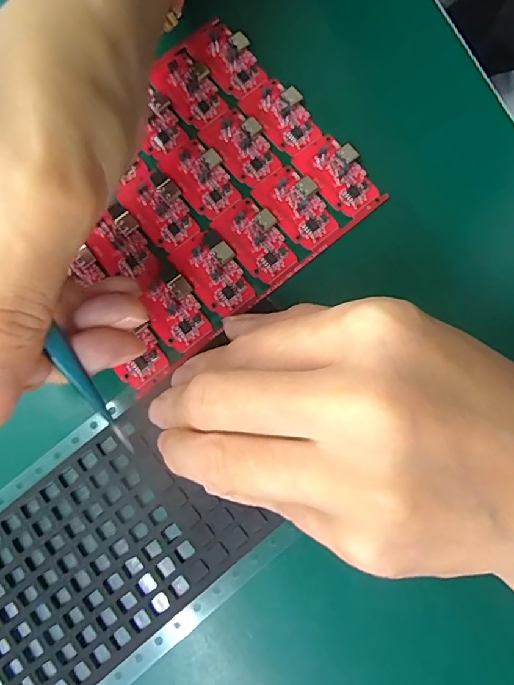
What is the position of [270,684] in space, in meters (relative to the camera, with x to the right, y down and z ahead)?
(0.005, 0.120, 0.164)

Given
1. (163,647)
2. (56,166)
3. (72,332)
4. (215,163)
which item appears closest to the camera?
(56,166)

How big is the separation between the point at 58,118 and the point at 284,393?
8.7cm

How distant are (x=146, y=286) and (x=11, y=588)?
0.12 m

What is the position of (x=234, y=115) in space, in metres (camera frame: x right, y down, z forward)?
(-0.010, -0.099, 0.203)

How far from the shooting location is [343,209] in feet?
0.64

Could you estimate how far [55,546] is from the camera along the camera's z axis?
0.567ft

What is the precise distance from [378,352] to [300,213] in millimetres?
101

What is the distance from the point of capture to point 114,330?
0.14 meters

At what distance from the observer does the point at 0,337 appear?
114 mm

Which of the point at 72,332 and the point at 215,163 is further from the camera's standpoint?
the point at 215,163

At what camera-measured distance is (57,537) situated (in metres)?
0.17

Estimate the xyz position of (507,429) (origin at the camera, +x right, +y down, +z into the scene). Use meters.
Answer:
(0.062, 0.022, 0.115)

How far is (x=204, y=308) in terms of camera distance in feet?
0.62

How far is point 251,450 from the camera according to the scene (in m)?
0.12

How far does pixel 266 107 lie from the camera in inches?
8.00

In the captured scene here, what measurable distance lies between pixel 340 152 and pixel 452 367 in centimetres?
11.9

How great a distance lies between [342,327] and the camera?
0.393ft

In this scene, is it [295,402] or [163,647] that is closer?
[295,402]

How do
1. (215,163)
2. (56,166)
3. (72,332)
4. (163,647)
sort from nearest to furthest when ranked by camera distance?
(56,166)
(72,332)
(163,647)
(215,163)

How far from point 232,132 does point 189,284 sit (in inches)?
2.75

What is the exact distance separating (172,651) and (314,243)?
163mm

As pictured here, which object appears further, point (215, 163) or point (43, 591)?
point (215, 163)
